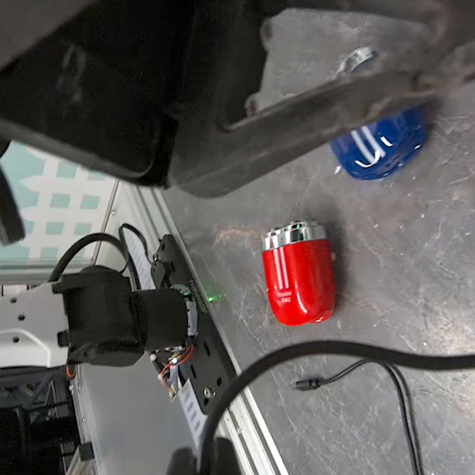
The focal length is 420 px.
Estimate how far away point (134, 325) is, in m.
0.419
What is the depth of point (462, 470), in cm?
23.1
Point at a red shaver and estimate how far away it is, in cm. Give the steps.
Position in the image: (300, 283)
Opposite edges: (265, 276), (332, 268)
Apparent size = sqrt((332 - 265)**2 + (276 - 268)**2) = 67 px
Physical size ~ 4.9 cm
Distance from the camera = focal length * physical size / apparent size = 420 * 4.9 / 67 = 30.7 cm
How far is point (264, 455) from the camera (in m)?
0.378
